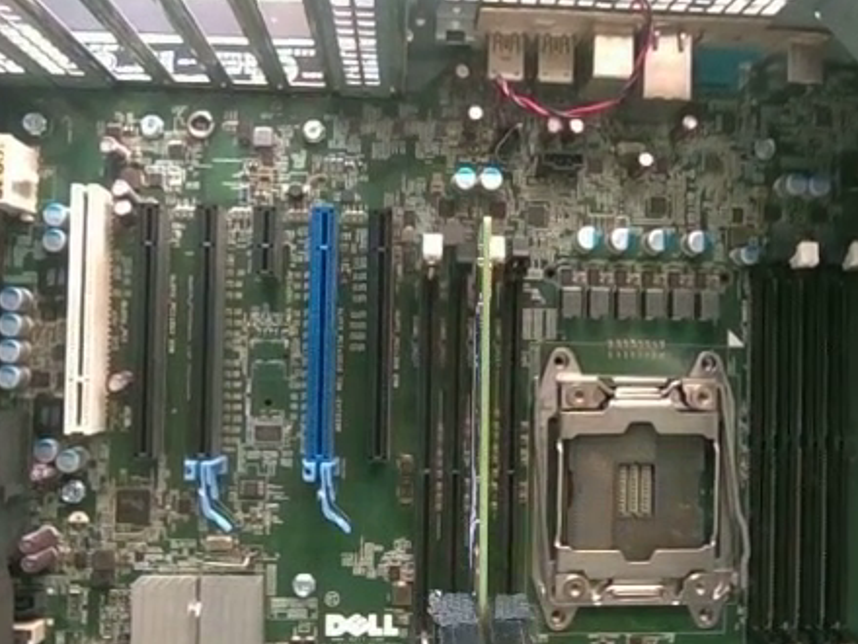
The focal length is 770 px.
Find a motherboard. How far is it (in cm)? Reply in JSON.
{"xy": [355, 362], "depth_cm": 28.0}
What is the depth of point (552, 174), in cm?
28.6
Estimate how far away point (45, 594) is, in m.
0.271
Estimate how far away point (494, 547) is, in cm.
28.0
